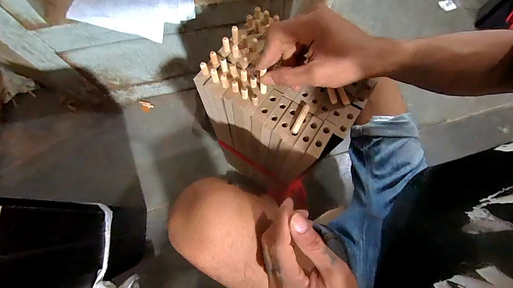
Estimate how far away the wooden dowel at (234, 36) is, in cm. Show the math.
Opposite edges: (234, 25), (235, 45)
True size ≈ 2.6 cm
Size in the image = √((235 − 234)² + (45 − 25)²) = 20 px
Focal length ≈ 220 px
Distance = focal length × true size ÷ size in the image = 220 × 2.6 ÷ 20 = 28.6 cm
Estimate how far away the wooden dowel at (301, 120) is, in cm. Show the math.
Opposite edges: (307, 104), (292, 133)
True size ≈ 4.0 cm
Size in the image = √((307 − 292)² + (133 − 104)²) = 33 px
Distance = focal length × true size ÷ size in the image = 220 × 4.0 ÷ 33 = 26.7 cm
